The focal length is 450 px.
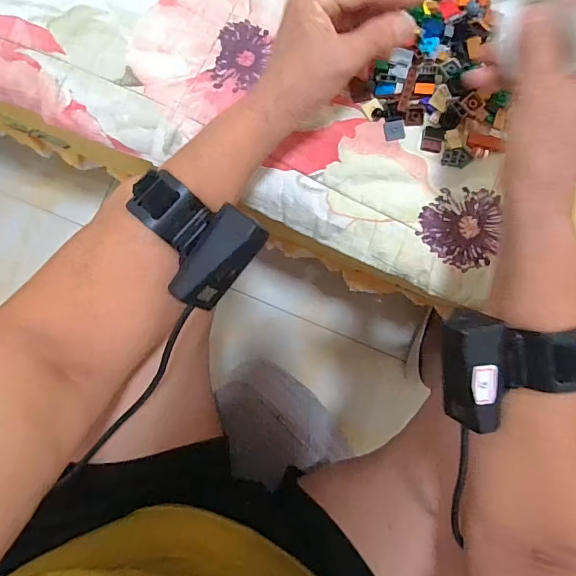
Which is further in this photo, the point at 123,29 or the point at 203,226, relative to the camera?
the point at 123,29

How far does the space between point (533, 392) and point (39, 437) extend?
0.920 feet

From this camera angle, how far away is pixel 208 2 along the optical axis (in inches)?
14.90

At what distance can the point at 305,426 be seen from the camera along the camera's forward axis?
2.064 feet

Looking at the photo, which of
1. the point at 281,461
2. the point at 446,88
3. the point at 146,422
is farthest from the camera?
the point at 281,461

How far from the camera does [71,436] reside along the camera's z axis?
0.964ft

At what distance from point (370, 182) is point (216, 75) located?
6.44 inches

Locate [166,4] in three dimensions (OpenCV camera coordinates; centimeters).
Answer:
(-10.8, -25.3, 37.9)

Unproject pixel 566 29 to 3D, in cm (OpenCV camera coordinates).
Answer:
(15.9, -14.7, 22.8)

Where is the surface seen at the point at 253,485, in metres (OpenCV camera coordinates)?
(-0.038, 0.226, 0.574)

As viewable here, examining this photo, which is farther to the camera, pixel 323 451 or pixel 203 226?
pixel 323 451

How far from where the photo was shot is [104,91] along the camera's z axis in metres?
0.384

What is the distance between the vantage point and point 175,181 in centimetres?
29.7

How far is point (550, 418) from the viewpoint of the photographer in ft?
0.889

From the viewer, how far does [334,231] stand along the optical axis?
388mm

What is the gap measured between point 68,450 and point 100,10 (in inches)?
13.77

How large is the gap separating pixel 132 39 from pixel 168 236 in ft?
0.678

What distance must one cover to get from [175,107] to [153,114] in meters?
0.020

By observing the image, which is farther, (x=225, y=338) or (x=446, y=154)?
(x=225, y=338)

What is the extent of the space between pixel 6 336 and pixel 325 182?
0.802 feet

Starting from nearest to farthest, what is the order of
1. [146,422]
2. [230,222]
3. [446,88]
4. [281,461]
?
[230,222], [446,88], [146,422], [281,461]

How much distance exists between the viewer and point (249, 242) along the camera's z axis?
289 millimetres

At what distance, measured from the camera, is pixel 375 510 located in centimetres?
43.2
